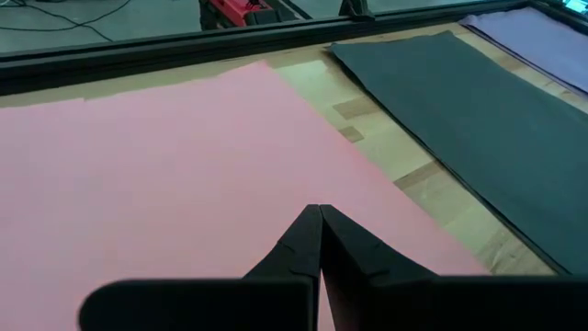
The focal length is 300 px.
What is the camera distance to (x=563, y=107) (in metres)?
0.333

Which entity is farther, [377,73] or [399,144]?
[377,73]

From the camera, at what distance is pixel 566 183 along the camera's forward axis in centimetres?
24.6

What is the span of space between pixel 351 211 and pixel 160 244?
4.43 inches

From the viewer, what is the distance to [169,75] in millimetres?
249

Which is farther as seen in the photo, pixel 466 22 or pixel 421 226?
pixel 466 22

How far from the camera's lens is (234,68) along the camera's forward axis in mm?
274

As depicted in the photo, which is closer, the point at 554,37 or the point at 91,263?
the point at 91,263

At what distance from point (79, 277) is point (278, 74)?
0.216 meters

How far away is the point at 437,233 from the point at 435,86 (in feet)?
0.603

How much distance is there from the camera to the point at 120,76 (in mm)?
236

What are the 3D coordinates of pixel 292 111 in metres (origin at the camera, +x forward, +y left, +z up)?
(0.246, 0.003, 0.047)

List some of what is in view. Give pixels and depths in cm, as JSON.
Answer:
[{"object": "pink sheet", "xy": [165, 175], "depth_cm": 18.3}]

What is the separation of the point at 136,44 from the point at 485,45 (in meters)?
0.442

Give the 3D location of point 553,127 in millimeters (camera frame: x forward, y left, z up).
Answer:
(300, -262, 42)

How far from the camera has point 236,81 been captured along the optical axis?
25.9 centimetres

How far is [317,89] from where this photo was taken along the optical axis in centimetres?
27.6

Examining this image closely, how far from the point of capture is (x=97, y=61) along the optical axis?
22.2 cm
